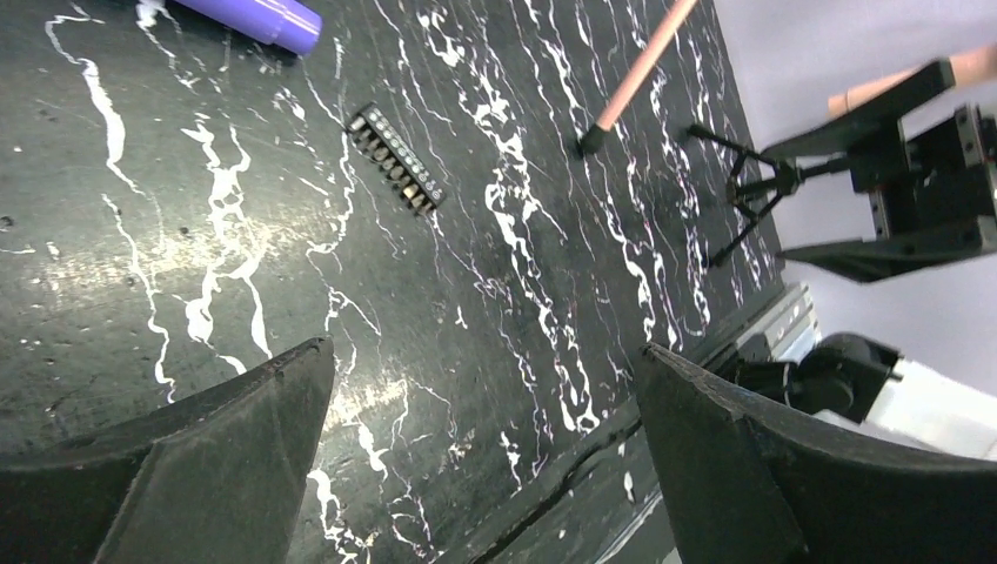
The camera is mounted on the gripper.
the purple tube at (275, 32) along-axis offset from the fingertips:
0.20 m
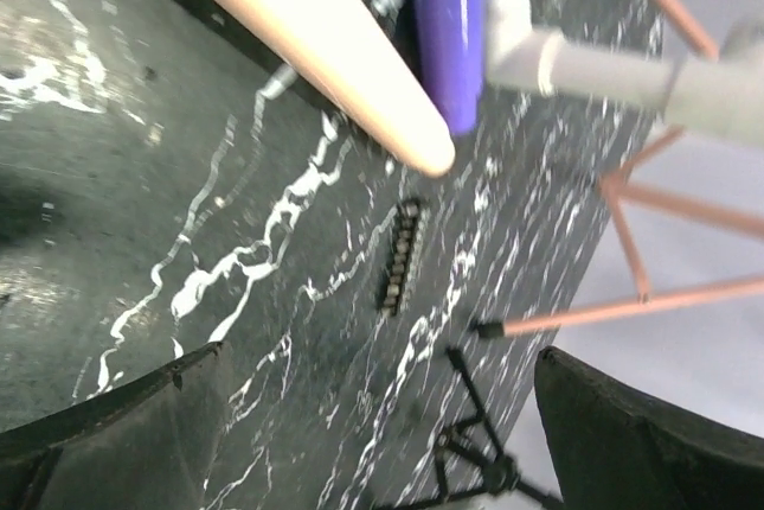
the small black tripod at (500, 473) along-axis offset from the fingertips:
0.08 m
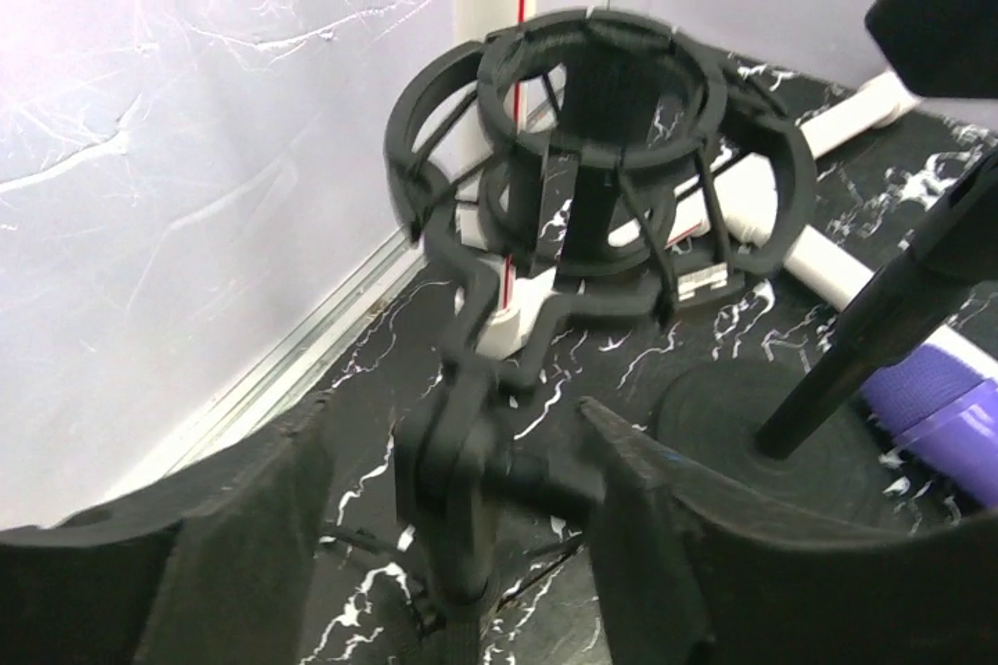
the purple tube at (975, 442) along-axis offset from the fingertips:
0.05 m
